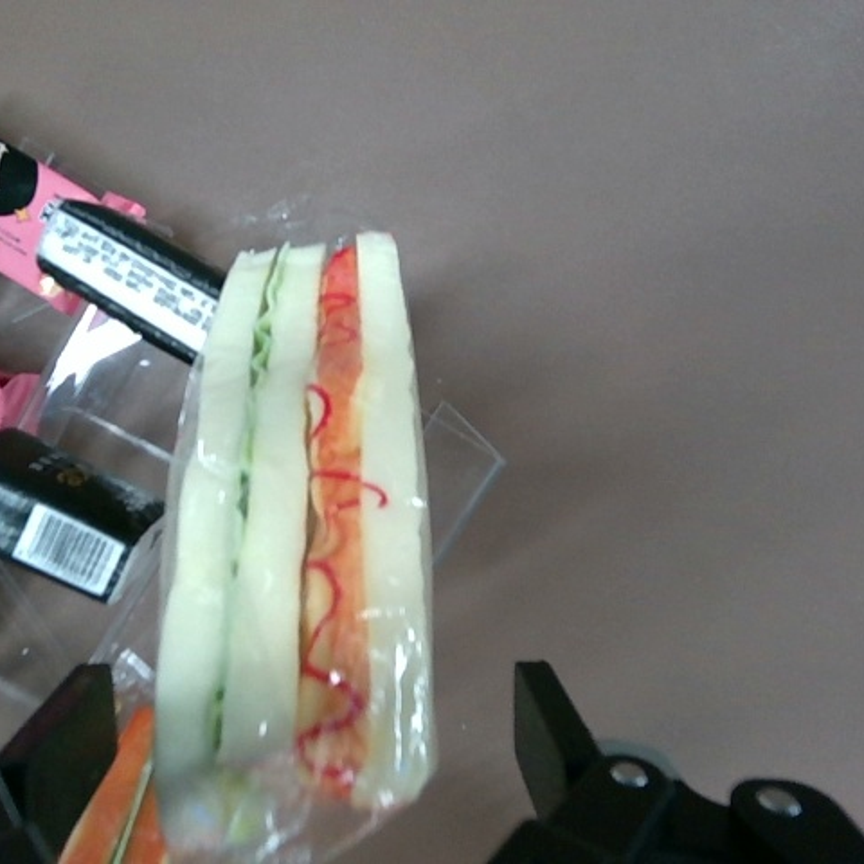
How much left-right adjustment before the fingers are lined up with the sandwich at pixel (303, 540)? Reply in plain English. The TCP must translate sideways to align with the sandwich at pixel (303, 540), by 0.3 cm to the left.
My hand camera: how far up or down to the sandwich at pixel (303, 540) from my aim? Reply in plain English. In the wrist camera image, the vertical offset of the sandwich at pixel (303, 540) from the gripper's pointing line is 3.3 cm up.
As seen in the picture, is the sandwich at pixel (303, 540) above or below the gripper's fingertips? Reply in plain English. In the picture, the sandwich at pixel (303, 540) is above the gripper's fingertips.
